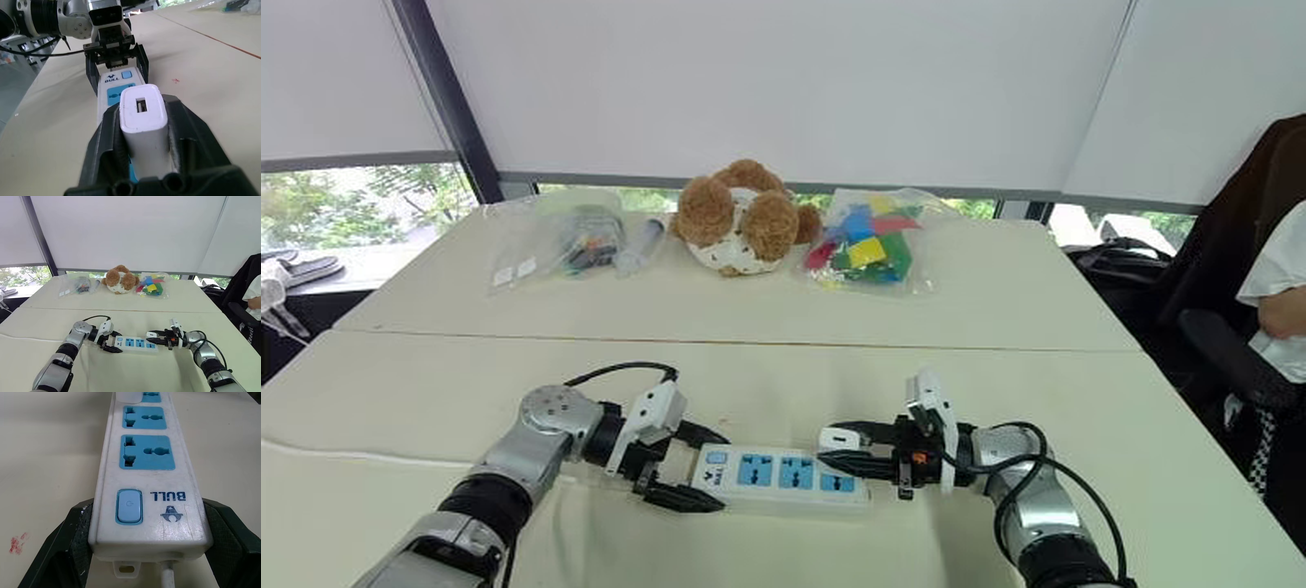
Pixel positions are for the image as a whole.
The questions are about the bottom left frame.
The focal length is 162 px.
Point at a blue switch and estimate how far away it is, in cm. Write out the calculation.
Location: (129, 506)
Edge pixels: (117, 507), (141, 507)
Size in the image = 141 - 117 = 24 px
True size ≈ 1.2 cm
Depth = focal length × true size / size in the image = 162 × 1.2 / 24 = 8.1 cm
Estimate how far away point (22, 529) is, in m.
0.103
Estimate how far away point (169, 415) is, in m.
0.124
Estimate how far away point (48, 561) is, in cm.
5.5
